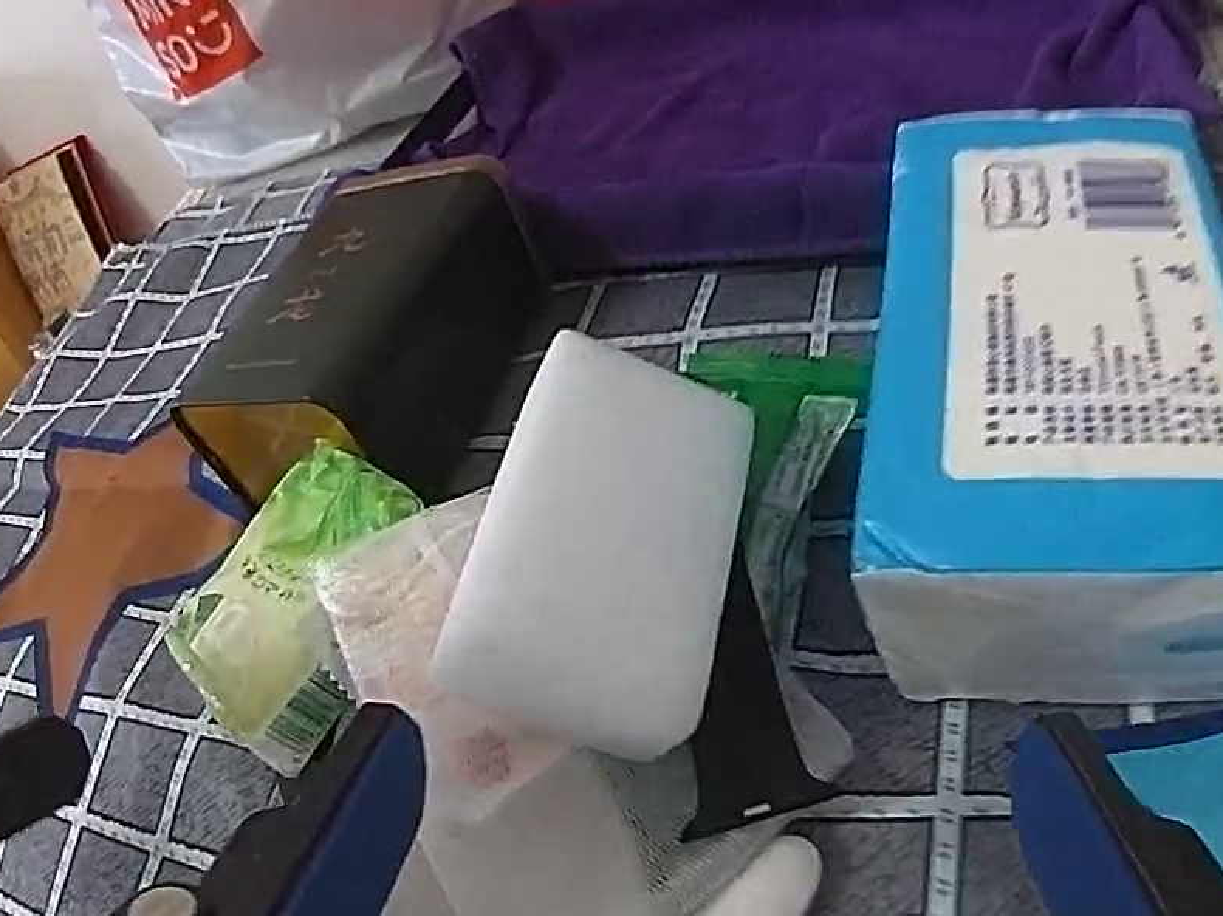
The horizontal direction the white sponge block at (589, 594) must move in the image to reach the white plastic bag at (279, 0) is left.
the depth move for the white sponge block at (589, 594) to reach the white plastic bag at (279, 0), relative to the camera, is farther
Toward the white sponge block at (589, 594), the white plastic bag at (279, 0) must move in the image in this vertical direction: down.
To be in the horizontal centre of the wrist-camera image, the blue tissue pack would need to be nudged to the left.
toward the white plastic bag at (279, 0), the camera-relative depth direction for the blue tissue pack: farther
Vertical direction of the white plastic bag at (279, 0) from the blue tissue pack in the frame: up
